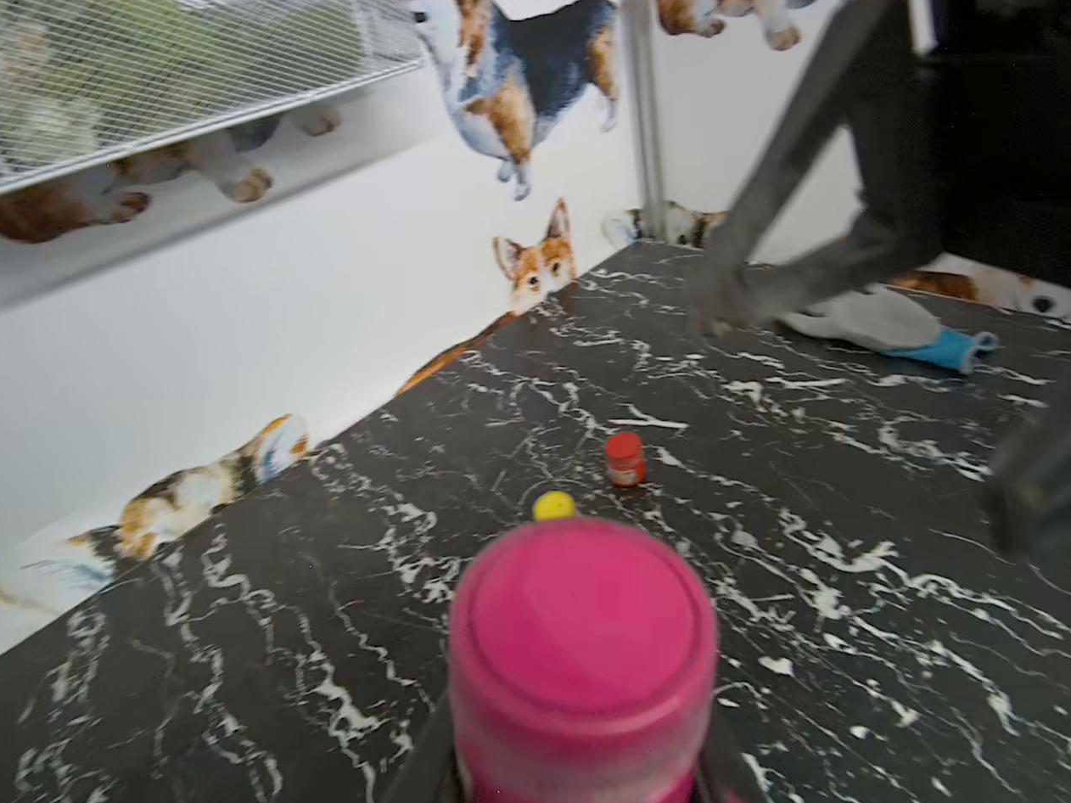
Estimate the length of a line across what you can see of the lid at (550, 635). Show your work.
Actual span ≈ 3.0 cm
Edges: (451, 635), (715, 635)
Apparent span = 715 − 451 = 264 px
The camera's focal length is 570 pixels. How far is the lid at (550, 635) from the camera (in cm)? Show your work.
Distance from the camera = focal length × actual span / apparent span = 570 × 3.0 / 264 = 6.5 cm
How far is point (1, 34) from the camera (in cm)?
34.6
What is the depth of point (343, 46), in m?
0.504
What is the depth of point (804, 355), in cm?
62.5
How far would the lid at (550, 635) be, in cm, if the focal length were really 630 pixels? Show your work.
Distance from the camera = focal length × actual span / apparent span = 630 × 3.0 / 264 = 7.2 cm
